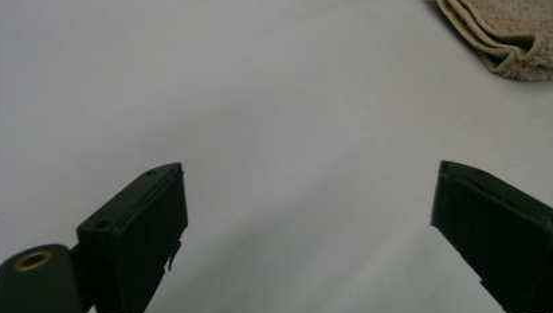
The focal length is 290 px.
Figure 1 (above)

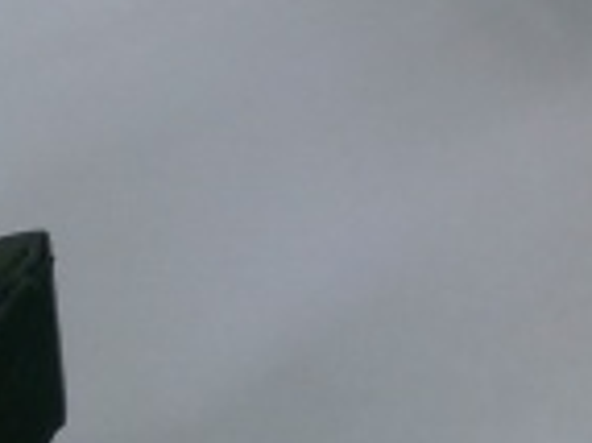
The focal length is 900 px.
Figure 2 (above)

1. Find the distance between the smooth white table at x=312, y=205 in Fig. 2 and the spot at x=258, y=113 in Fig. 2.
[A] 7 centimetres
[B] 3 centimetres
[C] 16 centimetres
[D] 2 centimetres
B
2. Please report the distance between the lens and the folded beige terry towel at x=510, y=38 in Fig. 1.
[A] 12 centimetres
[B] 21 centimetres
B
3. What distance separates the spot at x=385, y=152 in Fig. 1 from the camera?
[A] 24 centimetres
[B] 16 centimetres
B
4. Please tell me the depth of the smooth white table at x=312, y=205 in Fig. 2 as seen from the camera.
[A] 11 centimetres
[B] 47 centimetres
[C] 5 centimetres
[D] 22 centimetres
D
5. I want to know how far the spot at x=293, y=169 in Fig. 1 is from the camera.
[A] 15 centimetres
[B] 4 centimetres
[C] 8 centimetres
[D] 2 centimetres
A
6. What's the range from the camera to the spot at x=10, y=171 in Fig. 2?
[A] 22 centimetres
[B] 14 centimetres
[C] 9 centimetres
A
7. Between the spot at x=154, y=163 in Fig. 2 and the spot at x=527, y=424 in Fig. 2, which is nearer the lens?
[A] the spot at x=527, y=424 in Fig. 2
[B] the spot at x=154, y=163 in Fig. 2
A
